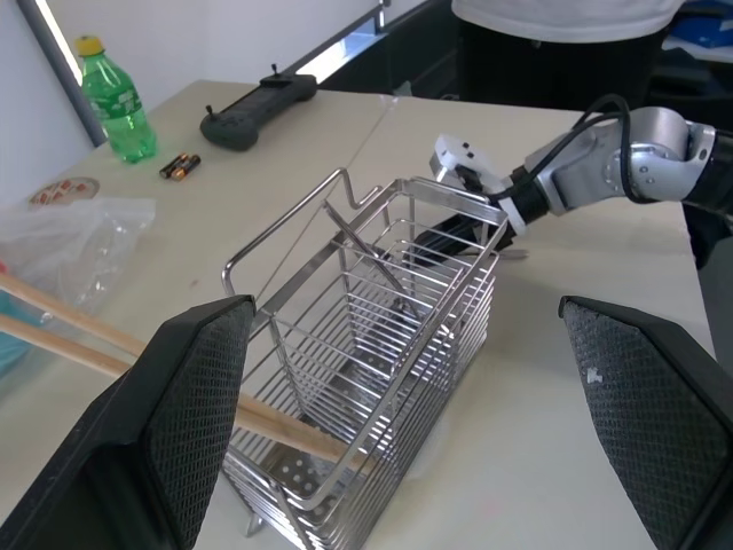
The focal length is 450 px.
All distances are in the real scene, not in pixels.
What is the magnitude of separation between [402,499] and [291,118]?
58.4 cm

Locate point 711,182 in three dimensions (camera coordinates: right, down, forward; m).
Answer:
(0.246, -0.068, 0.316)

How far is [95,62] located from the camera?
0.568 metres

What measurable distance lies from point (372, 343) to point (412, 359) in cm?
16.3

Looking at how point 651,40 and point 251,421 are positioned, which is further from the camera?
point 651,40

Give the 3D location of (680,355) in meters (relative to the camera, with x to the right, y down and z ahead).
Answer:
(0.048, 0.012, 0.068)

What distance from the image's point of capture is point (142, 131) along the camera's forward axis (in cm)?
62.1

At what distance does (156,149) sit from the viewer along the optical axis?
2.136ft

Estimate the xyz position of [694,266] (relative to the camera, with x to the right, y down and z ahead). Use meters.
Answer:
(0.300, -0.011, 0.406)

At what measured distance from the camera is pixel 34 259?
397 mm

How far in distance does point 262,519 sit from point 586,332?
26.6 centimetres

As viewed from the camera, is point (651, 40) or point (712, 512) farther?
point (651, 40)

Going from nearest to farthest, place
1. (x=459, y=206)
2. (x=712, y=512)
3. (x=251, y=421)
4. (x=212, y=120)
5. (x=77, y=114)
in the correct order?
(x=712, y=512)
(x=251, y=421)
(x=459, y=206)
(x=212, y=120)
(x=77, y=114)

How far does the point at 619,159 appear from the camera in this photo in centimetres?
32.6

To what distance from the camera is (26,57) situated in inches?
30.02

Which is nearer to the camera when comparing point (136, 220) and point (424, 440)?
point (424, 440)

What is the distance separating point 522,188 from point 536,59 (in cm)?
56.2

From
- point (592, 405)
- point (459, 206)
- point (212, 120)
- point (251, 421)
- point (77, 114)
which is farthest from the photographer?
point (77, 114)

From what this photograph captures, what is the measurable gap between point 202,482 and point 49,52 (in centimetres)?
99.3

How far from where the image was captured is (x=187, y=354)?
0.070m

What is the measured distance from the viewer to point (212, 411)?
0.253 ft

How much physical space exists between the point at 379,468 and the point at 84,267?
0.325 m

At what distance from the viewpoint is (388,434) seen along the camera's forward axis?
0.256m
